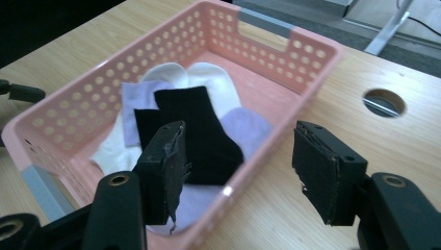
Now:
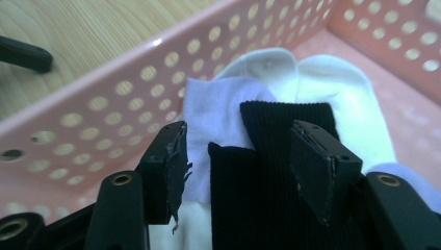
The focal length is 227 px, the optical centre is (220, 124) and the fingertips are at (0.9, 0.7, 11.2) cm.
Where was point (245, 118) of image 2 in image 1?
[156, 98]
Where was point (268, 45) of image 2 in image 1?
[165, 62]
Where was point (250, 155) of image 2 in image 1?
[157, 111]
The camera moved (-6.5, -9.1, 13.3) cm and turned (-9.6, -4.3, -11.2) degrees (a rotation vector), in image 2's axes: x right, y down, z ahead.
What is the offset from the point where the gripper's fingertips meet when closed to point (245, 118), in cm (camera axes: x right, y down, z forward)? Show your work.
In image 1: (156, 98)
Lens distortion: small
Corrected for the turn = (156, 98) rotated by (9.6, 4.3, 11.2) degrees = (182, 49)
Parallax in y = 49 - 118 = -69 px
Pixels from centre = 49 - 124 = -75 px
Depth = (focal length * move down - pixels from centre * move ahead) / parallax = (227 * (-9.1) - (-75) * 13.3) / (-69) = (-2065.7 - (-997.5)) / (-69) = -1068.2 / (-69) = 15.5 cm
Right of the camera = (x - centre x) * depth / focal length = (245 - 220) * 15.5 / 227 = 1.7 cm
Down from the camera = (y - centre y) * depth / focal length = (118 - 124) * 15.5 / 227 = -0.4 cm
Offset = (right, down, depth) - fingertips = (1.7, -0.4, 15.5) - (0.9, 0.7, 11.2) = (0.8, -1.1, 4.3) cm
Would closing now pinch that exact spot? no
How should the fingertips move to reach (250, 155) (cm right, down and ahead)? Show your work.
In image 1: (157, 111)
Lens distortion: small
Corrected for the turn = (157, 111) rotated by (9.6, 4.3, 11.2) degrees = (181, 62)
Parallax in y = 62 - 155 = -93 px
Pixels from centre = 62 - 124 = -62 px
Depth = (focal length * move down - pixels from centre * move ahead) / parallax = (227 * (-9.1) - (-62) * 13.3) / (-93) = (-2065.7 - (-824.6)) / (-93) = -1241.1 / (-93) = 13.3 cm
Right of the camera = (x - centre x) * depth / focal length = (250 - 220) * 13.3 / 227 = 1.8 cm
Down from the camera = (y - centre y) * depth / focal length = (155 - 124) * 13.3 / 227 = 1.8 cm
Offset = (right, down, depth) - fingertips = (1.8, 1.8, 13.3) - (0.9, 0.7, 11.2) = (0.9, 1.1, 2.1) cm
Would closing now pinch that exact spot? no
